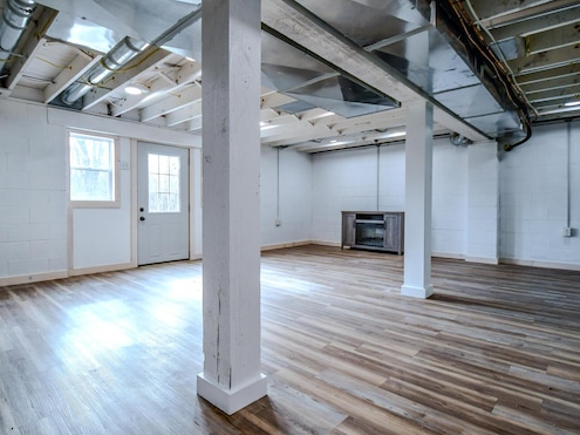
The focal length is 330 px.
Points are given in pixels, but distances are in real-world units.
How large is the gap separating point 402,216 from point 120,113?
562cm

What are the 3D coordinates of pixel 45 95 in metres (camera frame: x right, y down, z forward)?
(-3.32, -1.65, 4.08)

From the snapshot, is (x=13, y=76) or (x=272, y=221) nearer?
(x=13, y=76)

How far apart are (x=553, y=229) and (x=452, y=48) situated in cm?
503

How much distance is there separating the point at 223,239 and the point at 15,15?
7.43 ft

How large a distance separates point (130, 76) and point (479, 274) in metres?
5.52

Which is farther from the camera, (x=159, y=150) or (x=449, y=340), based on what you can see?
(x=159, y=150)

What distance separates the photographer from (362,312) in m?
3.38

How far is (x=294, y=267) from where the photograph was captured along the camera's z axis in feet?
18.4

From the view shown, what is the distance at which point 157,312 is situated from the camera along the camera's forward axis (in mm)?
3189

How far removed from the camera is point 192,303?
352cm

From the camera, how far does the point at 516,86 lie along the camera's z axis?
4.13 metres

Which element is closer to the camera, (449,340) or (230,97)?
(230,97)

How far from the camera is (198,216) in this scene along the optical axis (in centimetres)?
612

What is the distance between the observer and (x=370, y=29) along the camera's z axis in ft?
7.05

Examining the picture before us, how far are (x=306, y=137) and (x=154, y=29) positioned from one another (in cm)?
486

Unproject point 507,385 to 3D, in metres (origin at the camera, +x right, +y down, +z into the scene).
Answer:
(1.31, 1.01, 2.14)

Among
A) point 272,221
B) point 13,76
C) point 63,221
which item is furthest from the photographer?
point 272,221

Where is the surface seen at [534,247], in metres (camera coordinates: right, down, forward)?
(4.23, 0.52, 6.14)

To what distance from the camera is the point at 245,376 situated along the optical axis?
1.77m

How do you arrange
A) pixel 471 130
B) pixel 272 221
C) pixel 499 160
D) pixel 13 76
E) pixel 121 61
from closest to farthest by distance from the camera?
1. pixel 121 61
2. pixel 13 76
3. pixel 471 130
4. pixel 499 160
5. pixel 272 221

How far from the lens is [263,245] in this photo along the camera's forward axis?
24.9 ft

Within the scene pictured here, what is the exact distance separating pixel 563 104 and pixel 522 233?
2.28m
